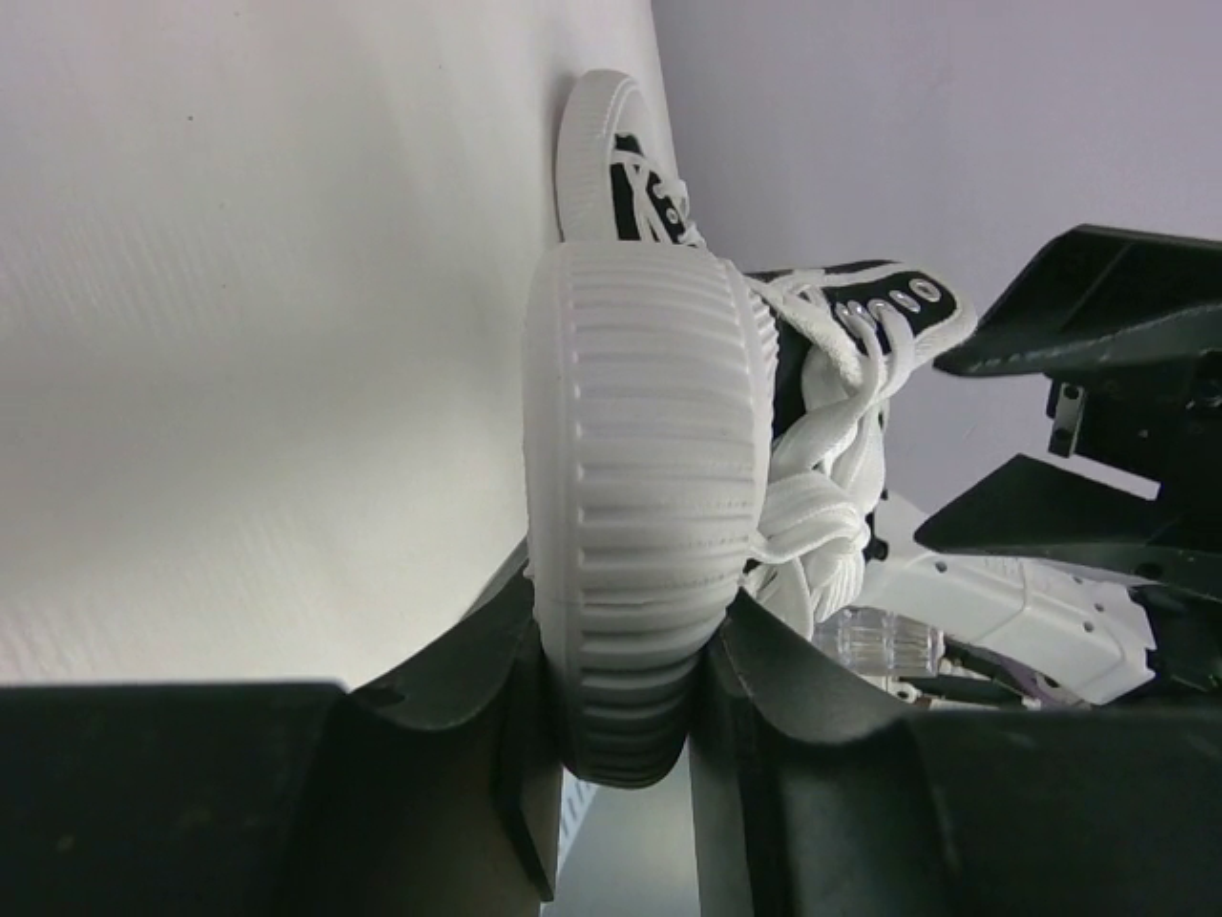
The true width of the shoe near (646, 373) is 2.9cm.
The longest visible dimension of the shoe near (646, 373) is 7.6cm.
The distance between the lens and the shoe near (646, 373) is 8.8cm.
